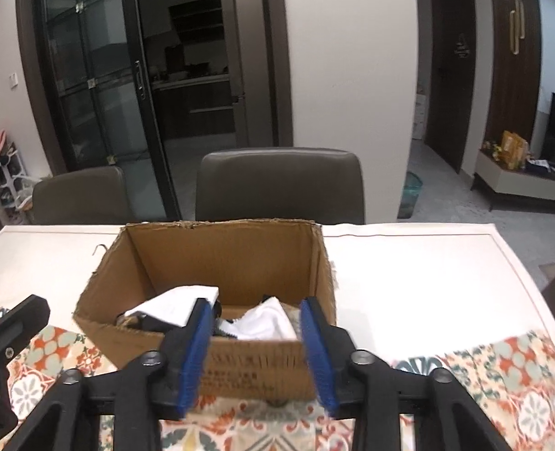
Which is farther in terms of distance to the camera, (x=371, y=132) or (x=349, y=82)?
(x=371, y=132)

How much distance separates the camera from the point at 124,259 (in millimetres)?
294

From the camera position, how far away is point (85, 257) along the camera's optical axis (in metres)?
0.48

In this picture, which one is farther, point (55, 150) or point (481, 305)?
point (55, 150)

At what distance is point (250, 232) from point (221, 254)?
49 millimetres

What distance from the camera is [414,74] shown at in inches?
40.54

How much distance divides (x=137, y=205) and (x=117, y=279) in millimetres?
1603

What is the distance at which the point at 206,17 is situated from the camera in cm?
249.7

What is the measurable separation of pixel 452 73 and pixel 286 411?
321.3 cm

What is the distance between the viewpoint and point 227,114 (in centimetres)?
302.0

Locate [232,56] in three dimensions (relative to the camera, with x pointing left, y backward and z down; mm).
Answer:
(216, -1261, -883)

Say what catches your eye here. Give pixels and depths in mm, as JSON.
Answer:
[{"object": "cardboard box", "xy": [252, 368], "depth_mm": 210}]

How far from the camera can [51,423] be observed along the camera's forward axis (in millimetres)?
43

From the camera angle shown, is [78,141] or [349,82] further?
[78,141]

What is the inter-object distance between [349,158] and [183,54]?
324.6cm

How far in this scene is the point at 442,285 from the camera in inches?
15.71

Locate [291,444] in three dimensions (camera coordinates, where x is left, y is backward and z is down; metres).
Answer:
(-0.020, -0.229, 0.230)

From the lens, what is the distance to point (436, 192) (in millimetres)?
2076
